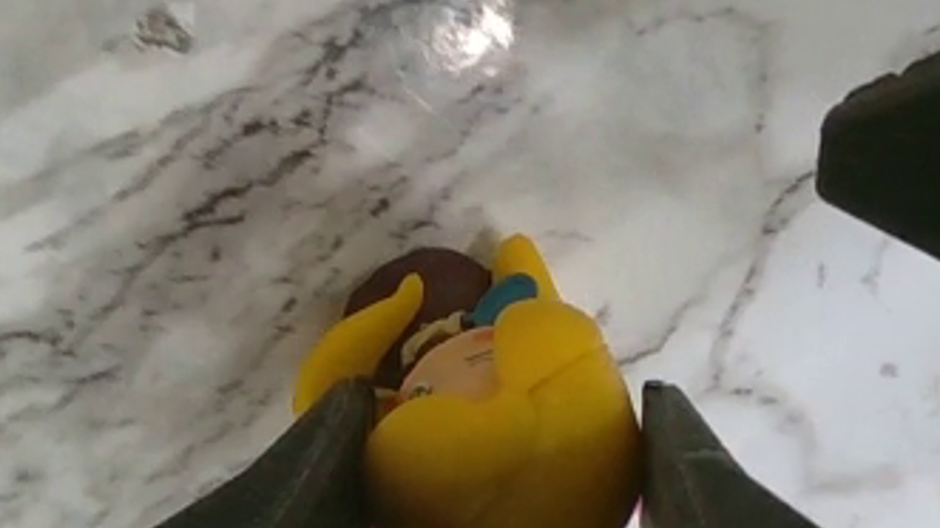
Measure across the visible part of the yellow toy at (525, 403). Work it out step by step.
Physical size ~ 3.3 cm
Edge pixels: (373, 504), (610, 348)
Size in the image = sqrt((610 - 373)**2 + (504 - 348)**2) = 284 px
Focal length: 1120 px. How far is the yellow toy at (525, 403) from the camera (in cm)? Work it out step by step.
Depth = focal length * physical size / size in the image = 1120 * 3.3 / 284 = 13.0 cm
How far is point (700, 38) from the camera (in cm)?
17.1
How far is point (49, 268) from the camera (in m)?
0.15
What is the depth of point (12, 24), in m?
0.14
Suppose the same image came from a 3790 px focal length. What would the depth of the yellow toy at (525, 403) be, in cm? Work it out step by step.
Depth = focal length * physical size / size in the image = 3790 * 3.3 / 284 = 44.0 cm
